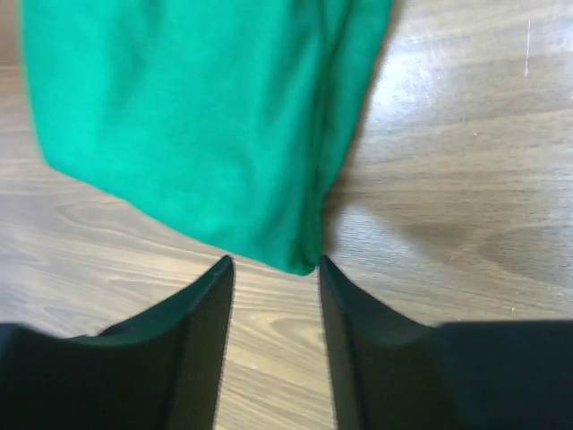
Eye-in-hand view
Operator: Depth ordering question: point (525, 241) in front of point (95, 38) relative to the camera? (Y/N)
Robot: Y
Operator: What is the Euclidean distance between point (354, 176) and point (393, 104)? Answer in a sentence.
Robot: As the crow flies, point (354, 176) to point (393, 104) is 1.5 in.
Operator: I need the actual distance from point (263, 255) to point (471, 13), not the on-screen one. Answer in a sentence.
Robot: As the crow flies, point (263, 255) to point (471, 13) is 5.4 in.
